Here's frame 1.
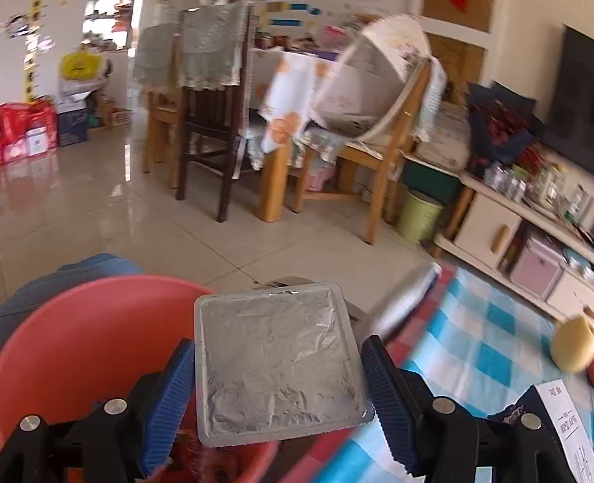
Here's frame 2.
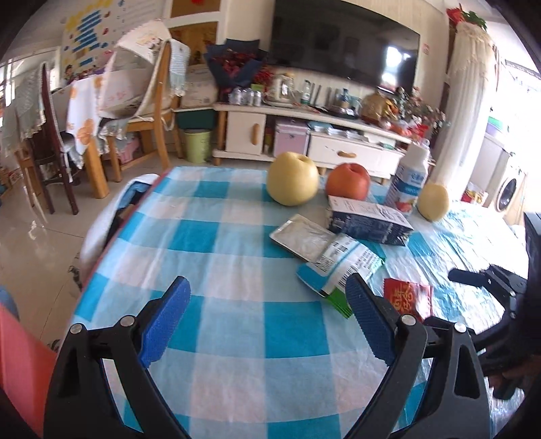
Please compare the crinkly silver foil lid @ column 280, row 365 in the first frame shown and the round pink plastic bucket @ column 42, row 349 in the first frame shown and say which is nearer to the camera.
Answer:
The crinkly silver foil lid.
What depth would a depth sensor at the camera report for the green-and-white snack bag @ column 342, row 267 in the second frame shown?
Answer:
0.19 m.
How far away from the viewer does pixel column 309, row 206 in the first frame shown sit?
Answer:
1.71 m.
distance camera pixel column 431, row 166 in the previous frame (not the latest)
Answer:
1.42 m.
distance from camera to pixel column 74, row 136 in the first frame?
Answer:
2.21 m.
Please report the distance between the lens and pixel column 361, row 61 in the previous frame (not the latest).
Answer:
1.24 m.
